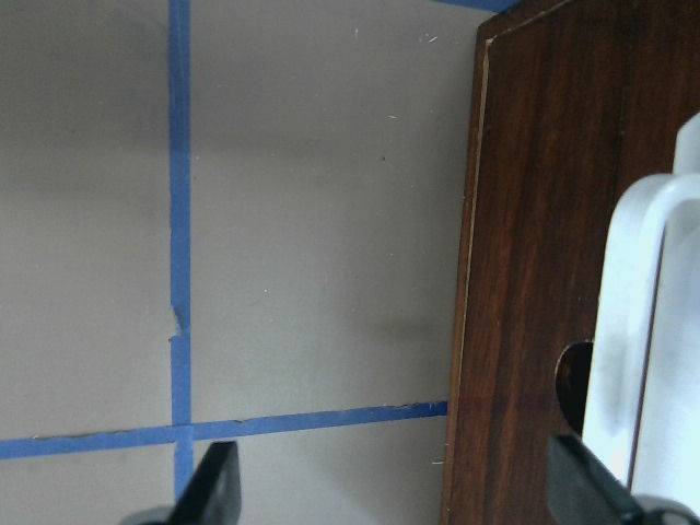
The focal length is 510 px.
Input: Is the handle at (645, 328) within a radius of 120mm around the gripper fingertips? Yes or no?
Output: Yes.
